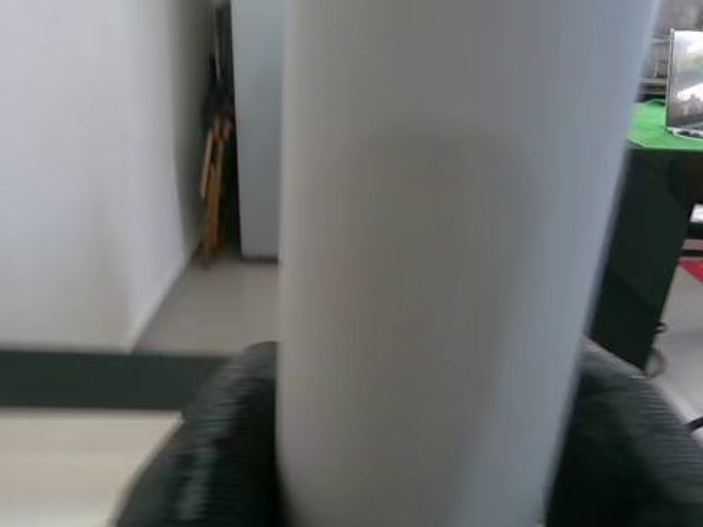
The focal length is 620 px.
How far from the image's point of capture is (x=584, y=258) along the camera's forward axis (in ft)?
0.18

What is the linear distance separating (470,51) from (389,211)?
1.5 centimetres

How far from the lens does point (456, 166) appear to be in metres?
0.05

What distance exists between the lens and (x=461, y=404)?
0.182ft

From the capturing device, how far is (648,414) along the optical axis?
6.6cm

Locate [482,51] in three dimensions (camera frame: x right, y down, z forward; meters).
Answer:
(0.011, -0.018, 0.052)

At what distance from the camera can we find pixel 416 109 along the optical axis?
0.05 metres

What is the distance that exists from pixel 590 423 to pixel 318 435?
3.1 cm

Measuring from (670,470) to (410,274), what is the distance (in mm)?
34

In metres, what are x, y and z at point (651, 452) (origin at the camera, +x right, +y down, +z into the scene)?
(0.031, 0.020, 0.062)

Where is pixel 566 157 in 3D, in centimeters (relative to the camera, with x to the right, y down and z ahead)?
(1.9, -0.9, 5.3)

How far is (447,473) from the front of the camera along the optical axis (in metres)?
0.06

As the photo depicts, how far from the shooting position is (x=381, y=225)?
54mm

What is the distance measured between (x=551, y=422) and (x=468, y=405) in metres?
0.01

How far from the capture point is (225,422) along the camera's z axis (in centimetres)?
6.7

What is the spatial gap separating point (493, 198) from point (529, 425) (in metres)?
0.02

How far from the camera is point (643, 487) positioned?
60 millimetres
